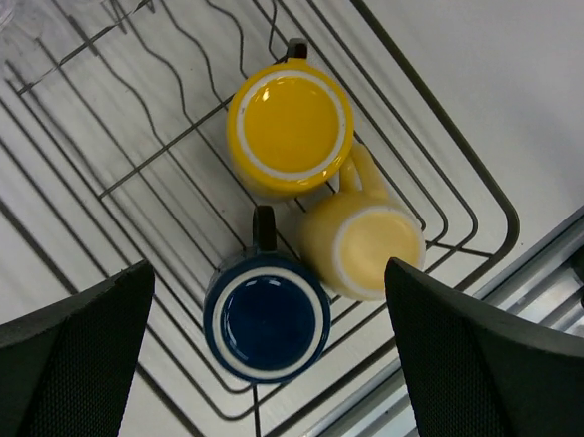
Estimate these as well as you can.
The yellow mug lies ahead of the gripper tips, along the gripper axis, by 12.1 cm.
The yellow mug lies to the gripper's right.
